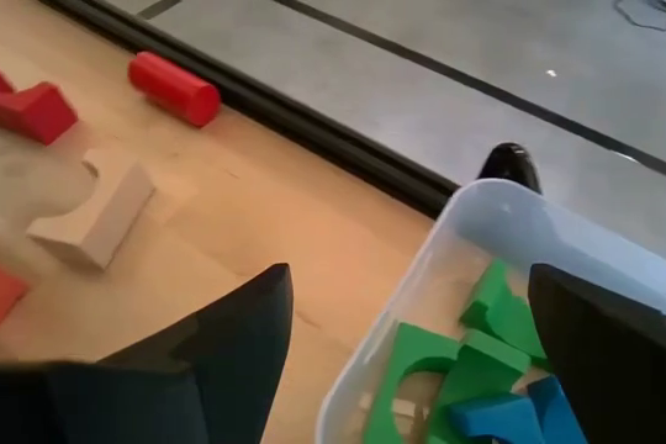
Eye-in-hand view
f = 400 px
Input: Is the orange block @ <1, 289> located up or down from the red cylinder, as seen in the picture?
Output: down
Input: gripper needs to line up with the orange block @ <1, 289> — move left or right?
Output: left
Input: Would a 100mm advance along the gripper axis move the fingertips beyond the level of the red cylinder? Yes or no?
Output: No
